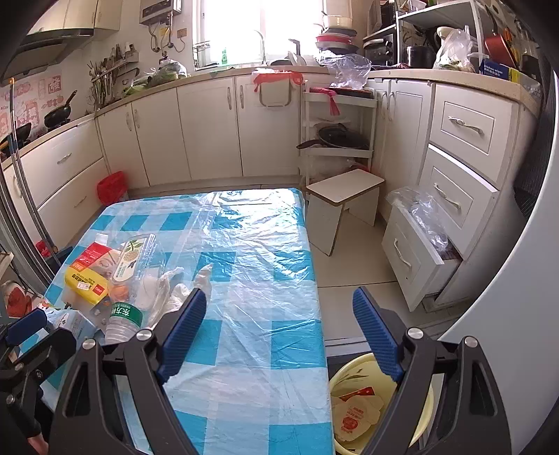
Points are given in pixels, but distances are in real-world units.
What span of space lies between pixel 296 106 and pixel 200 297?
1.230 metres

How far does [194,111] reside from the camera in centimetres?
107.3

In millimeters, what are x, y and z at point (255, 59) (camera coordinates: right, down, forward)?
(-186, -1364, 1254)

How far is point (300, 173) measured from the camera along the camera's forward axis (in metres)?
1.312

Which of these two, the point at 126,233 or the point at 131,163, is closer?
the point at 126,233

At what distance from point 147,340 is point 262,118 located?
1273mm

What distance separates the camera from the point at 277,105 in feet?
3.294

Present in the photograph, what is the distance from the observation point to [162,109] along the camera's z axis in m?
1.037

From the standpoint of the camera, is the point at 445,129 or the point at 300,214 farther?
the point at 445,129

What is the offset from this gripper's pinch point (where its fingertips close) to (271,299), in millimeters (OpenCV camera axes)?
(-10, 38, 115)

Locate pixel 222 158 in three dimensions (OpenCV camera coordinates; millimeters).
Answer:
(-364, -486, 1280)

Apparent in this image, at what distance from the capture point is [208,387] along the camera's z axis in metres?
0.159

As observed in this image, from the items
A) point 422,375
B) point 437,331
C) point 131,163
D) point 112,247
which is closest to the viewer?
point 422,375

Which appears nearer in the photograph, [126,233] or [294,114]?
[126,233]

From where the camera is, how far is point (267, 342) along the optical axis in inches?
7.87

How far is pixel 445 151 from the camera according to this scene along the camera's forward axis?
0.470m

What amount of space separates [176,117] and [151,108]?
0.674 feet

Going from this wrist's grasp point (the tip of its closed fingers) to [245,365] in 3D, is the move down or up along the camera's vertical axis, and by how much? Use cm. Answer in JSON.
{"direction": "down", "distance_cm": 9.0}

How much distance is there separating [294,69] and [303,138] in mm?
429

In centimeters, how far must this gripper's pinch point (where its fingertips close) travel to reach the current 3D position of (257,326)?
11.0

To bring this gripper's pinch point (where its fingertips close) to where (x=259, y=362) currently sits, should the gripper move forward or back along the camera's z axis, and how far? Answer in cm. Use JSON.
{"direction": "forward", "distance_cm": 5.3}

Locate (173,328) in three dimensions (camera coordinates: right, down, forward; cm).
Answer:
(-4.5, 3.9, 7.7)

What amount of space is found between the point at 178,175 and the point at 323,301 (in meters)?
1.238

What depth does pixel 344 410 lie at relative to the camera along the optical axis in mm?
403

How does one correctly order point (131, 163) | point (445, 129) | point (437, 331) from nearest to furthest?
1. point (445, 129)
2. point (437, 331)
3. point (131, 163)

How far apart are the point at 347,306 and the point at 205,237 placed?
0.564 meters

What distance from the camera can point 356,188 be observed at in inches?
32.42
